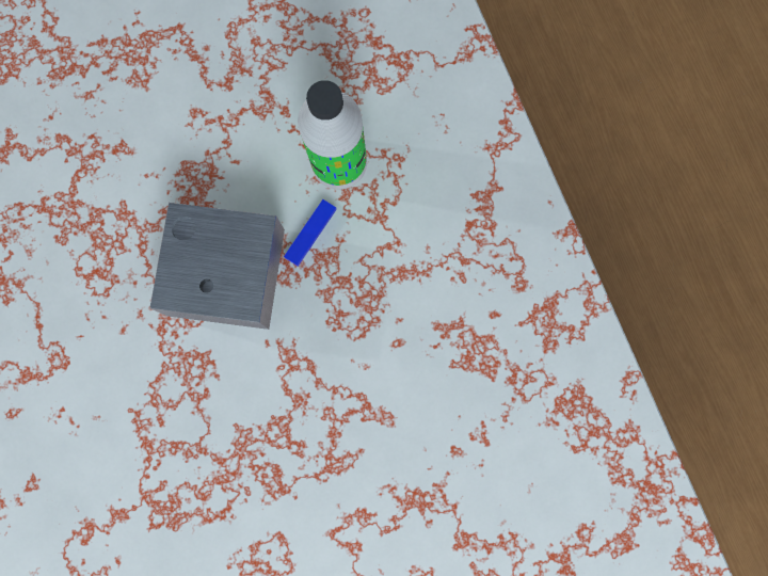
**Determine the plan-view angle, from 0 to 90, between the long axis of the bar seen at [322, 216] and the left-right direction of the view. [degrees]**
57°

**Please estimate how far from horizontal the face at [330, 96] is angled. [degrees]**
0°

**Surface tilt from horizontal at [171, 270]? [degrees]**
0°

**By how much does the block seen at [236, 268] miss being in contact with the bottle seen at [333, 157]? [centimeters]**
6.2 centimeters

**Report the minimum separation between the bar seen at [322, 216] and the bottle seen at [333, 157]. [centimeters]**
1.5 centimeters

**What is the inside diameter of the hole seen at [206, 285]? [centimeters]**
1.3 centimeters

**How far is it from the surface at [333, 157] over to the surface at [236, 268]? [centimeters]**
14.1 centimeters

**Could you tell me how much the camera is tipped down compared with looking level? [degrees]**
81°

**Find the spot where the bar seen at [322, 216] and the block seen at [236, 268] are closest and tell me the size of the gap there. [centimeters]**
0.5 centimeters

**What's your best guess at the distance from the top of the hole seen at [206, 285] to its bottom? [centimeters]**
1.2 centimeters

